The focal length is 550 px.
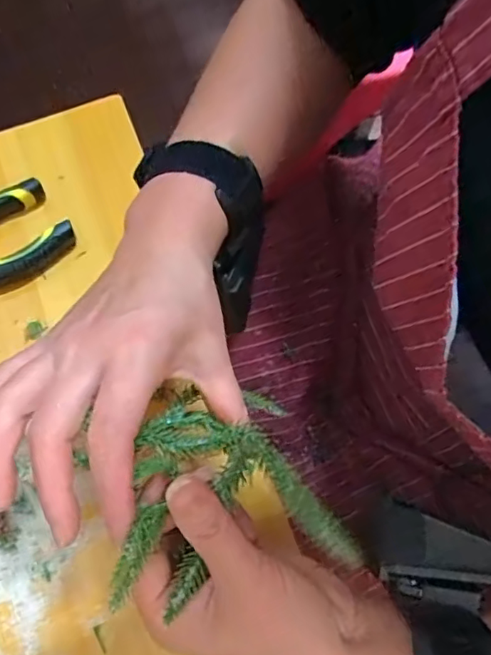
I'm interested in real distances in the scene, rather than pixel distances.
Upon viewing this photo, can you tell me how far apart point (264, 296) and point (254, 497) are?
17.1cm

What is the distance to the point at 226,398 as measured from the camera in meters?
0.253

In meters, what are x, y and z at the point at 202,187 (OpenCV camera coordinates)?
(-0.022, -0.067, 0.283)

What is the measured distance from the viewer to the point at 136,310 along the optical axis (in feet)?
0.753

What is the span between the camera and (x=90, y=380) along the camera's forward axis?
0.709 ft

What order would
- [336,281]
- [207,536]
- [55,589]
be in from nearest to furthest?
[207,536]
[55,589]
[336,281]

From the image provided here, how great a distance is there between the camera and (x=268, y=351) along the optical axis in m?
0.397

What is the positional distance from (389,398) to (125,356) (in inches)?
8.65

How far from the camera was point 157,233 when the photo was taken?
275 millimetres

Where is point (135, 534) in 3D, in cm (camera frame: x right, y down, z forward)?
(-4.2, 7.9, 19.9)

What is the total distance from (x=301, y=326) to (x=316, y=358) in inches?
0.98

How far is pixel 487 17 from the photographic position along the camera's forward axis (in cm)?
21.6

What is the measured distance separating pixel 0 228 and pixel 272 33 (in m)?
0.204

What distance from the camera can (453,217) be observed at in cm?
23.2

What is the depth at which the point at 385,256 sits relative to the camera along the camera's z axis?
28.2 cm

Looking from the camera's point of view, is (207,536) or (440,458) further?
(440,458)

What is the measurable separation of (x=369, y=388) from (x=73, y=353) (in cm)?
22.8

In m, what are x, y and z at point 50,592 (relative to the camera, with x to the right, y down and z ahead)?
(-0.105, 0.143, 0.275)

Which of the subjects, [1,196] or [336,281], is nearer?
[1,196]

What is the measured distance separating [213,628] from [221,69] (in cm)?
28.5

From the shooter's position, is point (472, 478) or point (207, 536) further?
point (472, 478)

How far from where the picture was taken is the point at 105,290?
25.0 cm

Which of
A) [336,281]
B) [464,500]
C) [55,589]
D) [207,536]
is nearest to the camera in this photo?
[207,536]
